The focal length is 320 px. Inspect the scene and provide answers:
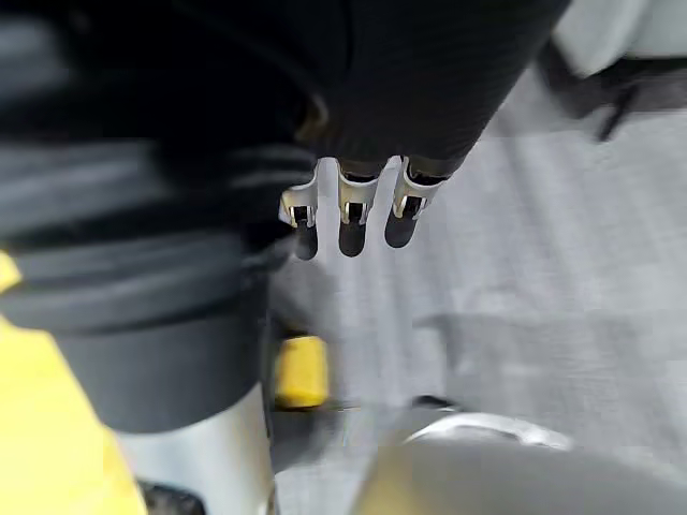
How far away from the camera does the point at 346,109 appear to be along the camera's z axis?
2.39 inches

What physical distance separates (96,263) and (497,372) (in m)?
0.571

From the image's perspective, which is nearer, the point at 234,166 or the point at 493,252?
the point at 234,166

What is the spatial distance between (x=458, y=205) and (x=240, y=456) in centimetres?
64.3

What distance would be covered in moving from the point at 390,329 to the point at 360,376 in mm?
98

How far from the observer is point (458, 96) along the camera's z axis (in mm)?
62

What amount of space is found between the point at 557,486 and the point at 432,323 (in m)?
0.432

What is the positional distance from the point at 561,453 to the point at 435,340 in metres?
0.397

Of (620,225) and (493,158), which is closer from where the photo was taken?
(620,225)

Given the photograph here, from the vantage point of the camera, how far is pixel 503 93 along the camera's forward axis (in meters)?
0.066

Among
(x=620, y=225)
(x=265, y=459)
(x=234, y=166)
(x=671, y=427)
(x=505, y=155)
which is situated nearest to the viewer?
(x=234, y=166)

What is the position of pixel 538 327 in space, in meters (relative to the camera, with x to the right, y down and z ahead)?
(0.323, 0.092, 0.513)

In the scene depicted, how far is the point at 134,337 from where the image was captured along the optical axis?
47 mm

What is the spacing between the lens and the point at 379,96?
0.059 metres

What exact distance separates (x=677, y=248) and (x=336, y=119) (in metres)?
0.675

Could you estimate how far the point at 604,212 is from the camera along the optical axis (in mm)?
539

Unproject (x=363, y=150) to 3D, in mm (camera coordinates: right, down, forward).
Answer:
(7, -27, 74)

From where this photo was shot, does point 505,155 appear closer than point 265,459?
No

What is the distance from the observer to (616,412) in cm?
44.7

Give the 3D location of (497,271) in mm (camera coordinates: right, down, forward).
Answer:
(283, 4, 562)

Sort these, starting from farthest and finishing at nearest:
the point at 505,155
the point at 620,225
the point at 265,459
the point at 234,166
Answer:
the point at 505,155
the point at 620,225
the point at 265,459
the point at 234,166

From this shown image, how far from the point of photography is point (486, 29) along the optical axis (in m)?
0.048

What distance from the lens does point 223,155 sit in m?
0.045
